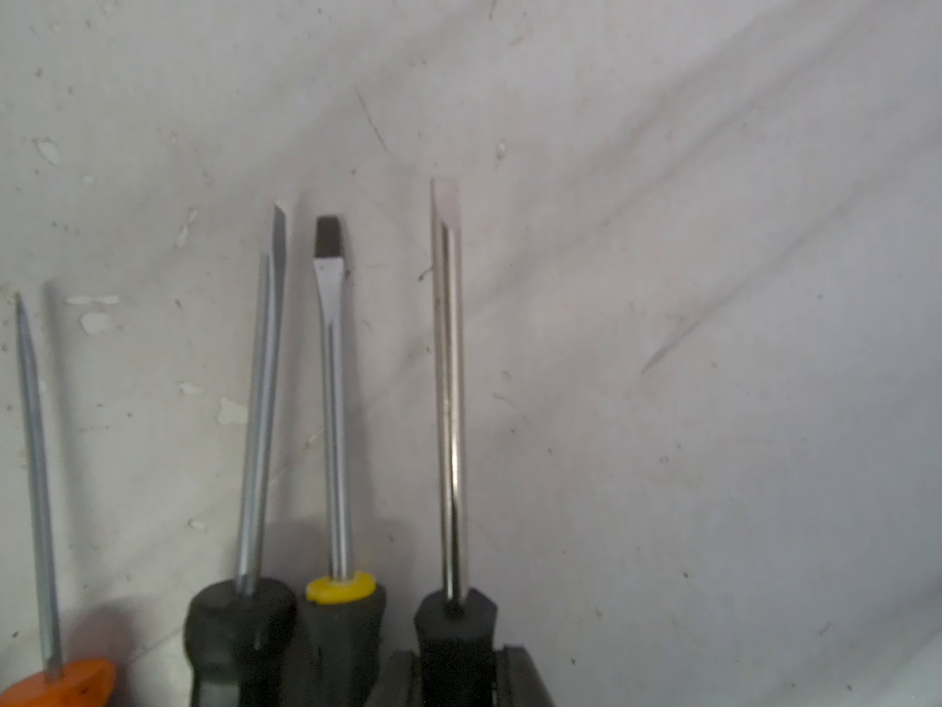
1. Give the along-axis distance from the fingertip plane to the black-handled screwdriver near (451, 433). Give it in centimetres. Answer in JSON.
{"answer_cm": 3}
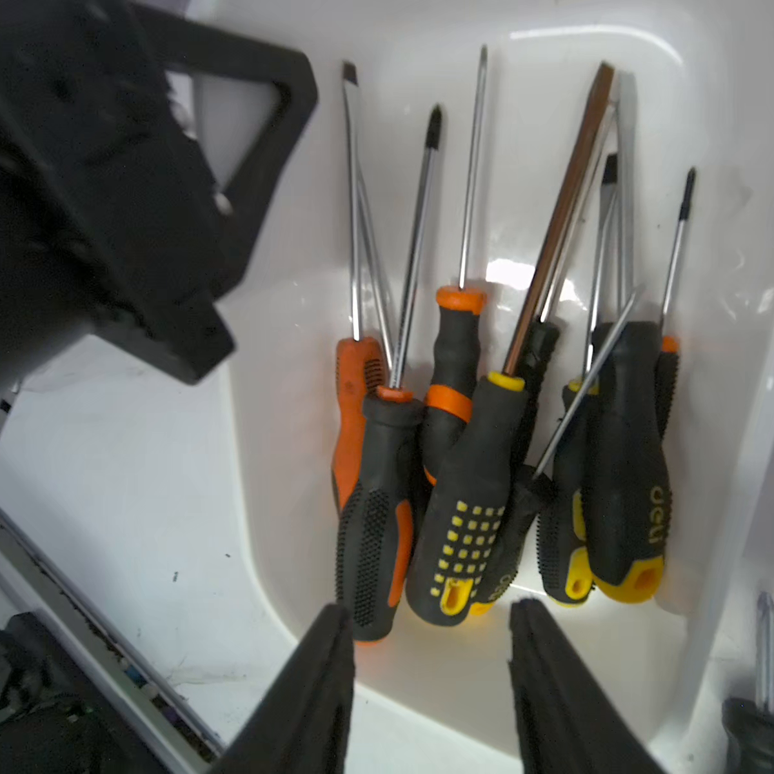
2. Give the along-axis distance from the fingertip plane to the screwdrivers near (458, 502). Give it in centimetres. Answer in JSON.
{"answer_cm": 6}
